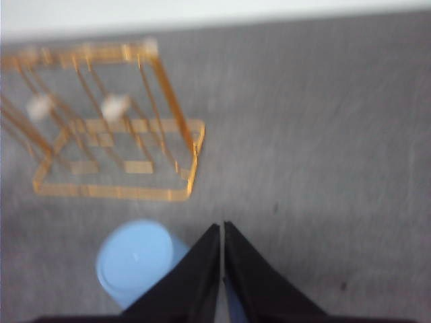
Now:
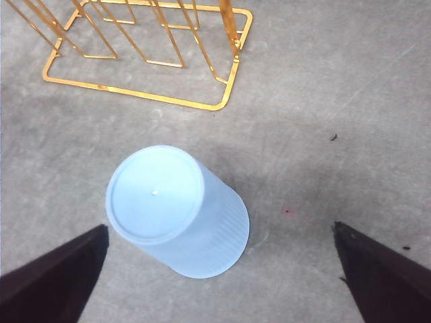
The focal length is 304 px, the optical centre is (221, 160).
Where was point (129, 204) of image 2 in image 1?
[116, 268]
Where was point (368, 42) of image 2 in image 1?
[289, 137]
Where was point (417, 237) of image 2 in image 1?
[350, 276]
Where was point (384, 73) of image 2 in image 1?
[304, 157]
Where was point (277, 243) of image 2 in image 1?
hidden
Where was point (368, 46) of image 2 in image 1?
[290, 140]
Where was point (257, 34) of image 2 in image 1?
[209, 139]
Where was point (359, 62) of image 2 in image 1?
[285, 152]
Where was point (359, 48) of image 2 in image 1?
[284, 142]
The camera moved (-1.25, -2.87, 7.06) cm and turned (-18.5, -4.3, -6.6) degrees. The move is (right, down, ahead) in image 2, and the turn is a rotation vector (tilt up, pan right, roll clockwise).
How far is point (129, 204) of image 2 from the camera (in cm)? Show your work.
In image 1: (116, 268)
Lens distortion: small
Without the rotation = (116, 268) rotated by (18.5, 4.3, 6.6) degrees = (140, 154)
Disparity in y = 154 - 204 = -50 px
Pixels from centre = 154 - 160 = -6 px
Depth = (focal length × move down - pixels from centre × move ahead) / disparity = (304 × (-2.87) - (-6) × 7.06) / (-50) = (-872.48 - (-42.36)) / (-50) = -830.12 / (-50) = 16.6 cm
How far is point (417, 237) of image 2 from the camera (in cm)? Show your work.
In image 1: (350, 276)
Lens distortion: small
Without the rotation = (350, 276) rotated by (18.5, 4.3, 6.6) degrees = (359, 189)
Disparity in x = 359 - 417 = -58 px
Pixels from centre = 359 - 221 = 138 px
Depth = (focal length × move right - pixels from centre × move ahead) / disparity = (304 × (-1.25) - 138 × 7.06) / (-58) = (-380 - 974.28) / (-58) = -1354.28 / (-58) = 23.3 cm
